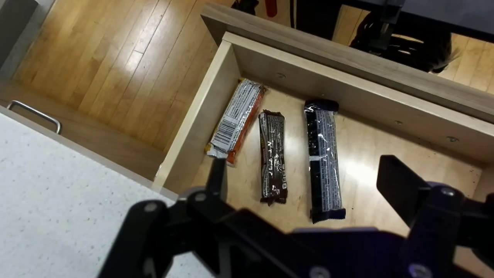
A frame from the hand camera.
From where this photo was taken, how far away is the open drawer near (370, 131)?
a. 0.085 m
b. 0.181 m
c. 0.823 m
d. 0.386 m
d
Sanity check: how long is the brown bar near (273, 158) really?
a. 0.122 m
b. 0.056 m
a
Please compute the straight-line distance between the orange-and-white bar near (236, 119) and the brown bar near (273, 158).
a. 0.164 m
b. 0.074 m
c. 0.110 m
b
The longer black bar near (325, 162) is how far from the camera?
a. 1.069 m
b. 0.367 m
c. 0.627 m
b
